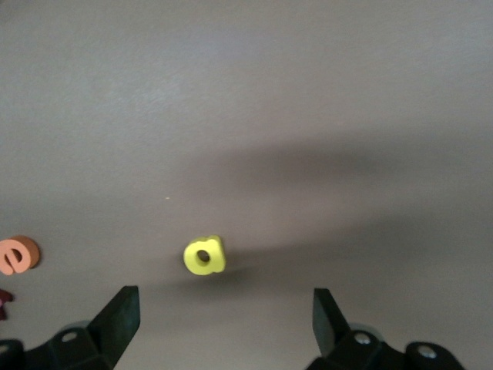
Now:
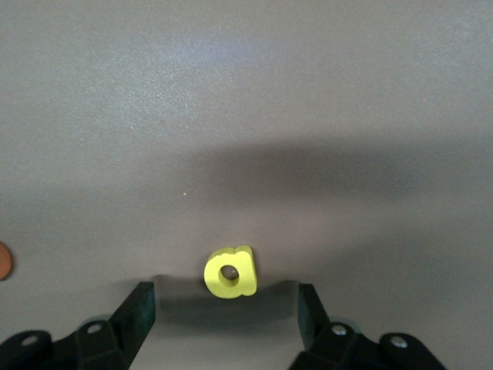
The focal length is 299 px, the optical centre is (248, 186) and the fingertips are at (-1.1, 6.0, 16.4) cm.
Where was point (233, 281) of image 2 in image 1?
[206, 262]
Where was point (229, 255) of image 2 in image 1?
[202, 242]
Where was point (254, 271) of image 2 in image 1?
[223, 254]
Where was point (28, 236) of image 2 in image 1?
[51, 233]
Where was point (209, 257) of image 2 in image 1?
[187, 244]
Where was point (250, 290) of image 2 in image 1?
[219, 268]
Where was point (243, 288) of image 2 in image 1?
[214, 267]
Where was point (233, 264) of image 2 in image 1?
[205, 249]
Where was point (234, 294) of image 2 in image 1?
[207, 271]
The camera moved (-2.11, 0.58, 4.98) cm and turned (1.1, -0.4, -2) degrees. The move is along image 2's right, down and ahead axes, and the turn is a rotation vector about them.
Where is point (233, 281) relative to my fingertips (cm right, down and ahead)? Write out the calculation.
In image 1: (206, 262)
Lens distortion: small
Corrected for the turn = (206, 262) rotated by (-1.1, 0.4, 2) degrees = (205, 267)
Parallax in x = 205 - 233 = -28 px
Pixels from centre = 205 - 248 = -43 px
Depth = (focal length * move right - pixels from centre * move ahead) / parallax = (299 * (-2.11) - (-43) * 4.98) / (-28) = (-630.89 - (-214.14)) / (-28) = -416.75 / (-28) = 14.9 cm
Right of the camera = (x - centre x) * depth / focal length = (233 - 248) * 14.9 / 299 = -0.7 cm
Down from the camera = (y - centre y) * depth / focal length = (281 - 186) * 14.9 / 299 = 4.7 cm
Offset = (right, down, depth) - fingertips = (-0.7, 4.7, 14.9) - (-1.1, 6.0, 16.4) = (0.4, -1.3, -1.5) cm
Is that point where the fingertips would close? maybe
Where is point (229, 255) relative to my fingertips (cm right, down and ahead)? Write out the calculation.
In image 1: (202, 242)
Lens distortion: small
Corrected for the turn = (202, 242) rotated by (-1.1, 0.4, 2) degrees = (202, 246)
Parallax in x = 202 - 229 = -27 px
Pixels from centre = 202 - 248 = -46 px
Depth = (focal length * move right - pixels from centre * move ahead) / parallax = (299 * (-2.11) - (-46) * 4.98) / (-27) = (-630.89 - (-229.08)) / (-27) = -401.81 / (-27) = 14.9 cm
Right of the camera = (x - centre x) * depth / focal length = (229 - 248) * 14.9 / 299 = -0.9 cm
Down from the camera = (y - centre y) * depth / focal length = (255 - 186) * 14.9 / 299 = 3.4 cm
Offset = (right, down, depth) - fingertips = (-0.9, 3.4, 14.9) - (-1.1, 6.0, 16.4) = (0.2, -2.6, -1.5) cm
Is that point where the fingertips would close? no
